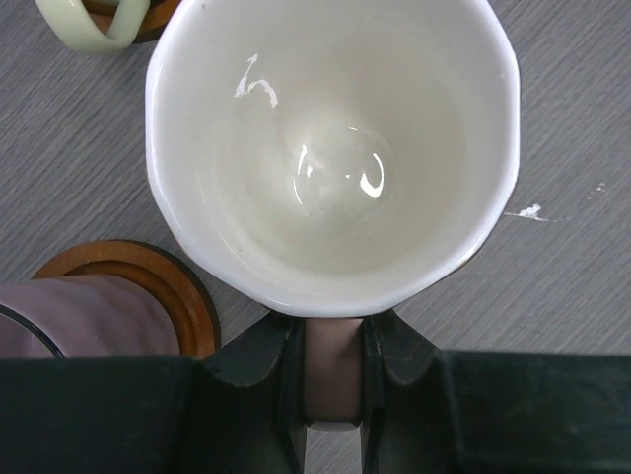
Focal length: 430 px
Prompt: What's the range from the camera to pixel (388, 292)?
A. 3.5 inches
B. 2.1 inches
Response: A. 3.5 inches

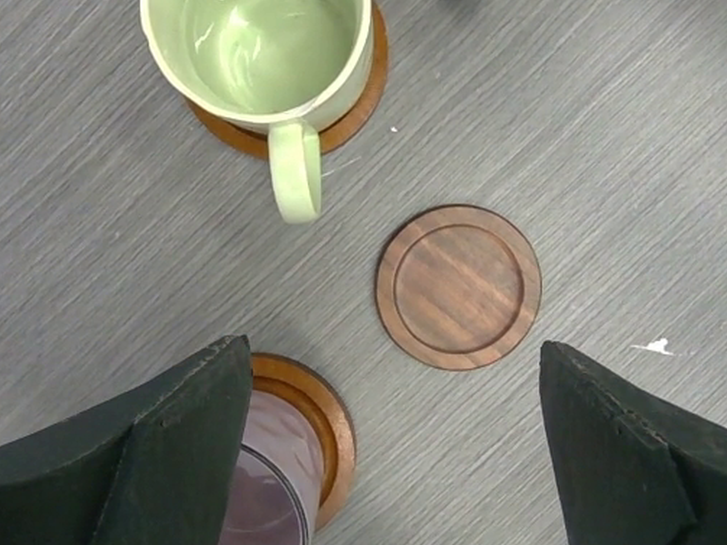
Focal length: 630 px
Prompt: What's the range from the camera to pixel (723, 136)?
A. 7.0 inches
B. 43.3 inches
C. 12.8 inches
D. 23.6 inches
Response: C. 12.8 inches

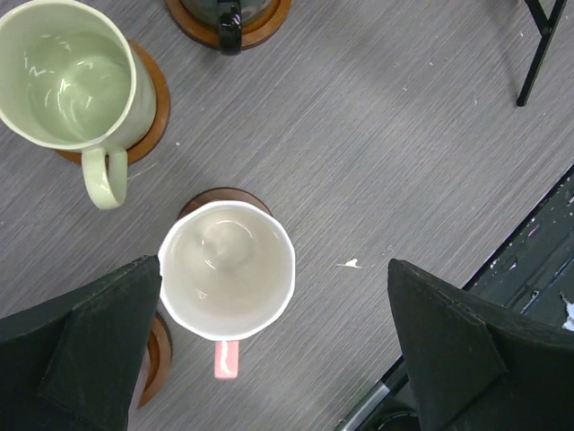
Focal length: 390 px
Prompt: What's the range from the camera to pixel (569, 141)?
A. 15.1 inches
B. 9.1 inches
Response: A. 15.1 inches

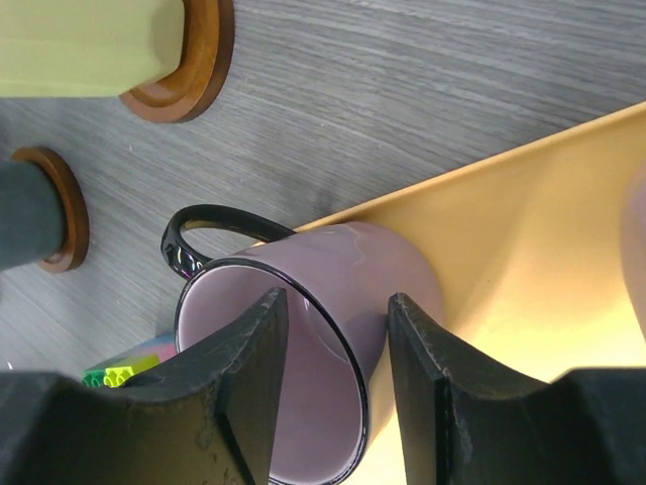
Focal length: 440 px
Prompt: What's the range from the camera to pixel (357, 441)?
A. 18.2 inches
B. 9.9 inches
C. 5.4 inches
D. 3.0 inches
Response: C. 5.4 inches

